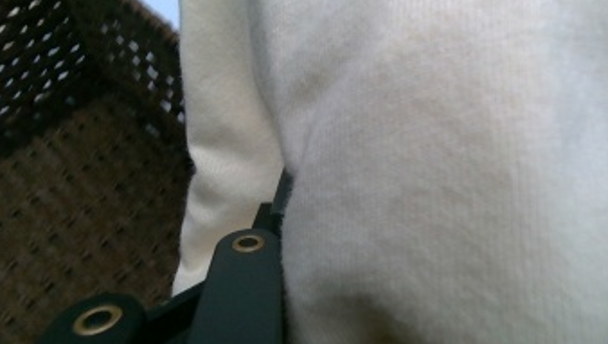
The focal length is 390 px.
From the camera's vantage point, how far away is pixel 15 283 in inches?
9.75

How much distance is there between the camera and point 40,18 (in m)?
0.261

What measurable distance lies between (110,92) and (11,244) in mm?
125

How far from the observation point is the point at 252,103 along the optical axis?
114 millimetres

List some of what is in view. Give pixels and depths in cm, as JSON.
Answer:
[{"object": "cloth", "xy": [457, 157], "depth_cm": 5.9}]

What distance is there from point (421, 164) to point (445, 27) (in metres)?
0.023

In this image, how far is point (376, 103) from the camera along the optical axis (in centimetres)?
6.6

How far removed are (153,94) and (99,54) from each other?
0.191ft

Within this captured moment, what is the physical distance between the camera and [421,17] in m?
0.064

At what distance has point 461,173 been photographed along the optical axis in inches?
2.30

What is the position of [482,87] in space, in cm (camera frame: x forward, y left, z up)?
(5.9, -2.8, 1.3)

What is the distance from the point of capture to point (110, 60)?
0.272m

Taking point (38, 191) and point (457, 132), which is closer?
point (457, 132)

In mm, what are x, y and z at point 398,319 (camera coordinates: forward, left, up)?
(62, -15, -24)

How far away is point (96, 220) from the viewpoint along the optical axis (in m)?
0.269

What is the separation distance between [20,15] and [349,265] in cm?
28.1

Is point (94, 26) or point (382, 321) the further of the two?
point (94, 26)
